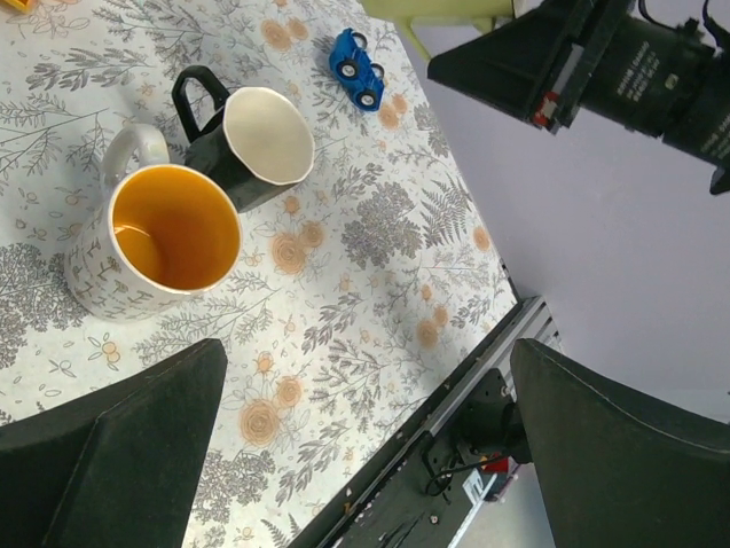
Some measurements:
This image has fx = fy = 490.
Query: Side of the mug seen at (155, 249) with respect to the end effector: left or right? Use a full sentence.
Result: To line up with the mug seen at (155, 249), the gripper must shift left.
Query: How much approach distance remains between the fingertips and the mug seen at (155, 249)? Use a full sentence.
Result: For the fingertips to be even with the mug seen at (155, 249), the arm must advance 198 millimeters.
